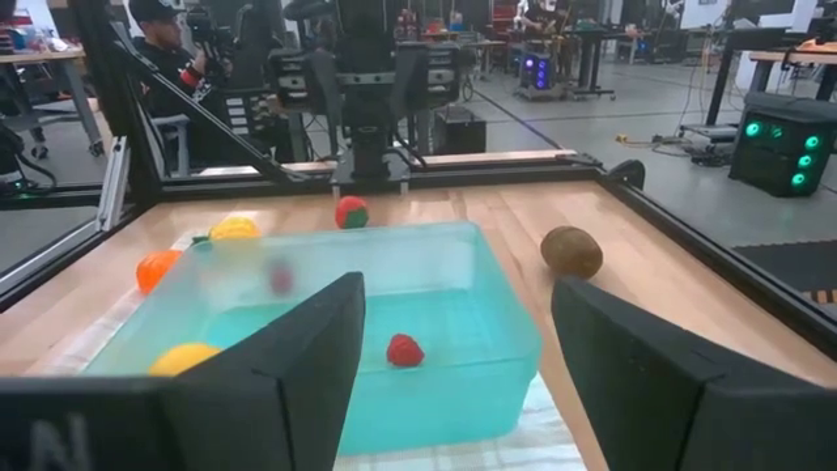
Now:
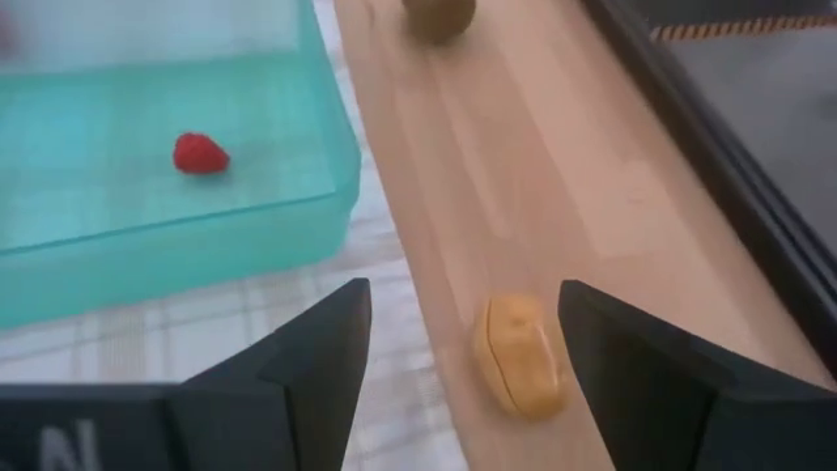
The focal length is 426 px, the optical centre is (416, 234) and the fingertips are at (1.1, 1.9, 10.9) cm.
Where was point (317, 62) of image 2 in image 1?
[498, 292]
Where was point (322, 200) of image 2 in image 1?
[508, 363]
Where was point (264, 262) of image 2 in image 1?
[455, 429]
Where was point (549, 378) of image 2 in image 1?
out of view
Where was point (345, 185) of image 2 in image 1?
[528, 354]
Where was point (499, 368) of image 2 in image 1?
out of view
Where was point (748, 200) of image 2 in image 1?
out of view
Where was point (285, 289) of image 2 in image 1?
[470, 459]
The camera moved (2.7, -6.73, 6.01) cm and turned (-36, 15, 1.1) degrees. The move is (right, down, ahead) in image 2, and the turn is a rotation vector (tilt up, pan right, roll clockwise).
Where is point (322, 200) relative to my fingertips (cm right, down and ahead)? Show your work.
Same point in image 1: (508, 363)
Lens distortion: small
Corrected for the turn = (508, 363) rotated by (36, -15, -1.1) degrees = (392, 84)
Parallax in y = 84 - 200 = -116 px
Pixels from centre = 84 - 234 = -150 px
Depth = (focal length * move down - pixels from centre * move ahead) / parallax = (426 * (-6.73) - (-150) * 6.01) / (-116) = (-2866.98 - (-901.5)) / (-116) = -1965.48 / (-116) = 16.9 cm
Right of the camera = (x - centre x) * depth / focal length = (322 - 416) * 16.9 / 426 = -3.7 cm
Down from the camera = (y - centre y) * depth / focal length = (200 - 234) * 16.9 / 426 = -1.3 cm
From the fingertips = (right, down, depth) - fingertips = (-3.7, -1.3, 16.9) - (1.1, 1.9, 10.9) = (-4.8, -3.2, 6.0) cm
Is that point where the fingertips would close? no
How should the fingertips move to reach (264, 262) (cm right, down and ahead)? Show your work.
Same point in image 1: (455, 429)
Lens distortion: small
Corrected for the turn = (455, 429) rotated by (36, -15, -1.1) degrees = (341, 147)
Parallax in y = 147 - 262 = -115 px
Pixels from centre = 147 - 234 = -87 px
Depth = (focal length * move down - pixels from centre * move ahead) / parallax = (426 * (-6.73) - (-87) * 6.01) / (-115) = (-2866.98 - (-522.87)) / (-115) = -2344.11 / (-115) = 20.4 cm
Right of the camera = (x - centre x) * depth / focal length = (264 - 416) * 20.4 / 426 = -7.3 cm
Down from the camera = (y - centre y) * depth / focal length = (262 - 234) * 20.4 / 426 = 1.3 cm
From the fingertips = (right, down, depth) - fingertips = (-7.3, 1.3, 20.4) - (1.1, 1.9, 10.9) = (-8.4, -0.6, 9.5) cm
Is that point where the fingertips would close? no
